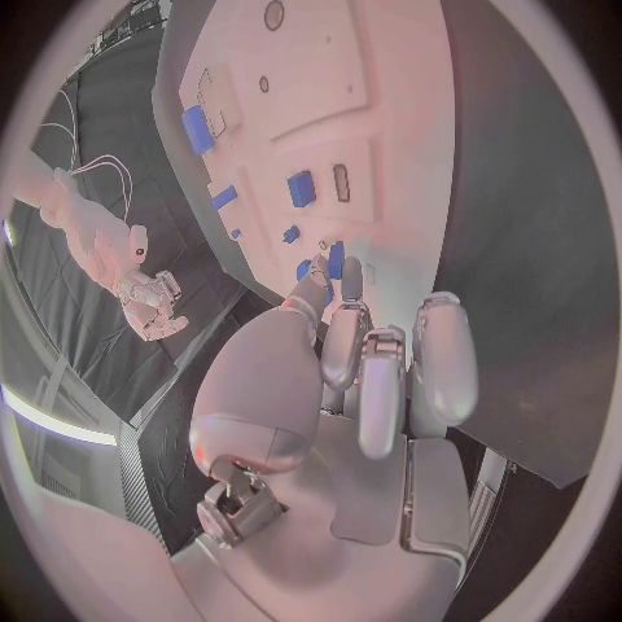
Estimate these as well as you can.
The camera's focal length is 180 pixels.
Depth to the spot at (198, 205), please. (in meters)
~0.445 meters
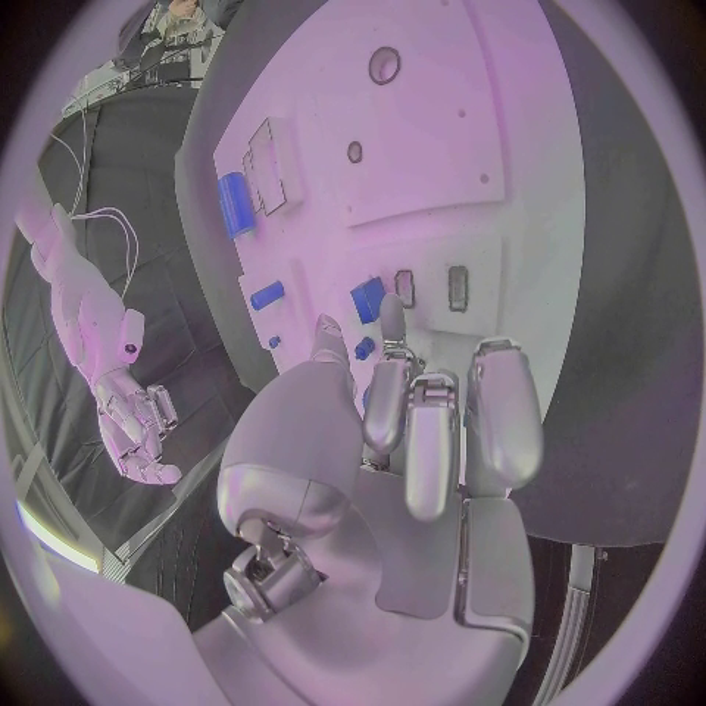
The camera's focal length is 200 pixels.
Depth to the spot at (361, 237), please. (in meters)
~0.145 meters
